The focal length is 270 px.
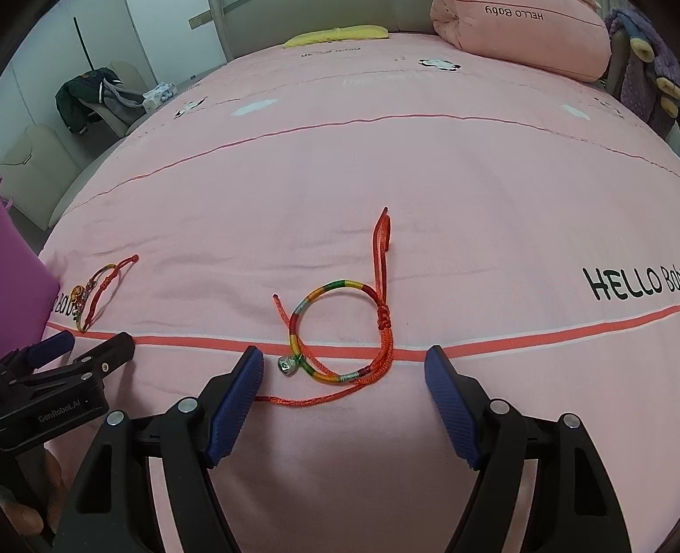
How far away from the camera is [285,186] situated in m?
0.20

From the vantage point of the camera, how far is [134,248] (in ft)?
0.63

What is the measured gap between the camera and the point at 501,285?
0.12 metres

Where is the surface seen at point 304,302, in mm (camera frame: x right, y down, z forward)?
(-17, 13, 133)

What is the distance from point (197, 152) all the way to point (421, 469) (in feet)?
1.26

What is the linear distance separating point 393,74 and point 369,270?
0.44m

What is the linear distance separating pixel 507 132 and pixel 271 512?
13.95 inches

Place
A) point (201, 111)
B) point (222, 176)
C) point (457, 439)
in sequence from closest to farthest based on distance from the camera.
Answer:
point (457, 439) < point (222, 176) < point (201, 111)

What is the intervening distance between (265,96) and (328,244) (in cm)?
40.0

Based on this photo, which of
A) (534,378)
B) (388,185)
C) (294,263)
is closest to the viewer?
(534,378)

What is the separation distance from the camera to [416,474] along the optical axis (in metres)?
0.08

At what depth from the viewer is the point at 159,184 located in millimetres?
261

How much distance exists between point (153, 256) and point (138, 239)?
0.05 meters

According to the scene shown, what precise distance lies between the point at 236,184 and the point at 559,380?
265 mm

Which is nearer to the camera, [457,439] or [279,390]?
[457,439]

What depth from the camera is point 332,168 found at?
0.20 meters

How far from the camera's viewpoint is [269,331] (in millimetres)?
129

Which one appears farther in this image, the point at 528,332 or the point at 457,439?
the point at 528,332

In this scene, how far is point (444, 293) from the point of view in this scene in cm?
12.7

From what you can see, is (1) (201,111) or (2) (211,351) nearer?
(2) (211,351)

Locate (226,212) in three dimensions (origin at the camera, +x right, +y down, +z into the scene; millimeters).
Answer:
(-89, -51, 194)

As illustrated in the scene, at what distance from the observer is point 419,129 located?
0.23 m

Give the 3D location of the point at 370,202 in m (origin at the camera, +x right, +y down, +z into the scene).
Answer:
(0.020, -0.048, 0.173)
